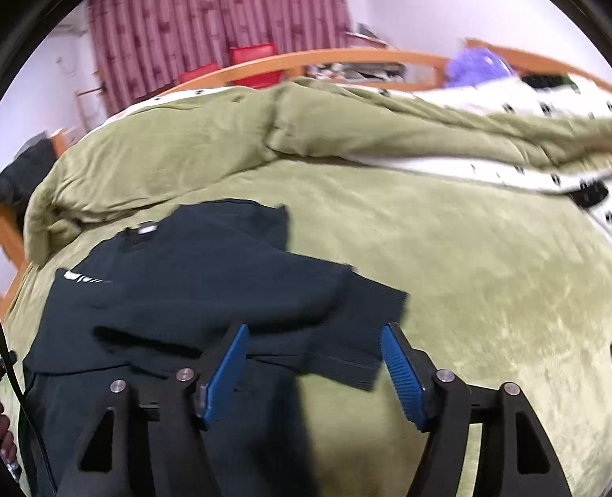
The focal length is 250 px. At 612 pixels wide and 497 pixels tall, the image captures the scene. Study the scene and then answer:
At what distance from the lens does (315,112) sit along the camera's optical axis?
430 millimetres

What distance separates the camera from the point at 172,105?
22.23 inches

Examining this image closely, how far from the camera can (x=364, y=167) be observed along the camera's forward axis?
43.1 cm

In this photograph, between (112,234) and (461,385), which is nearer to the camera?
(461,385)

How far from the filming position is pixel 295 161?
494 millimetres

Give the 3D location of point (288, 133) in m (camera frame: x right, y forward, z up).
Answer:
(-0.038, 0.468, 0.238)

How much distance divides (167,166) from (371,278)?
51.0cm

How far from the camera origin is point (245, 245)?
281 mm

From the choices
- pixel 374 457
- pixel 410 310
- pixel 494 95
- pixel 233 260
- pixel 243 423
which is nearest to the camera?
pixel 374 457

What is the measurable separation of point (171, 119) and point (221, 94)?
0.165 metres

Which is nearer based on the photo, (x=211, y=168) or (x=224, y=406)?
(x=224, y=406)

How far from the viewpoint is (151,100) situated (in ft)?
1.922

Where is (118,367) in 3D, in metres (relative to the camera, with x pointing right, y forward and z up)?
(-0.216, 0.193, -0.130)

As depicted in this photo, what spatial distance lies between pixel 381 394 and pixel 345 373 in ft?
0.112

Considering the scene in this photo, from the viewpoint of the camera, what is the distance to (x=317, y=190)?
38.9 cm

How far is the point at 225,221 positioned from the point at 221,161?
8.72 inches

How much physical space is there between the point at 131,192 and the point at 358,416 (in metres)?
0.614

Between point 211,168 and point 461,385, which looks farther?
point 211,168

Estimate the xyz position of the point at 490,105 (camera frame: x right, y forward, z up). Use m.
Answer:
(0.409, 0.366, 0.336)

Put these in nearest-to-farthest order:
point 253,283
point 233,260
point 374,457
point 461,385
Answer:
point 461,385
point 374,457
point 253,283
point 233,260

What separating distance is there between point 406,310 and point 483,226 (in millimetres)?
186

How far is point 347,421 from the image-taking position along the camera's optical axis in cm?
14.5

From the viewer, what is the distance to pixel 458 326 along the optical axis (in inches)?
7.19
